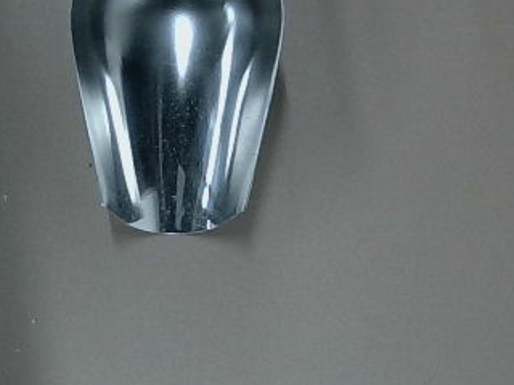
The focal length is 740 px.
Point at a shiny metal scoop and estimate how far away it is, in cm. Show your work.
Pixel: (177, 5)
Endpoints: (73, 35), (280, 35)
Size in pixels = 280 − 73 = 207 px
Actual size ≈ 9.3 cm
Depth = focal length × actual size ÷ size in pixels = 740 × 9.3 ÷ 207 = 33.2 cm
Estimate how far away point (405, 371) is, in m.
0.369
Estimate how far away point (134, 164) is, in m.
0.345
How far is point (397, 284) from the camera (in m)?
0.369
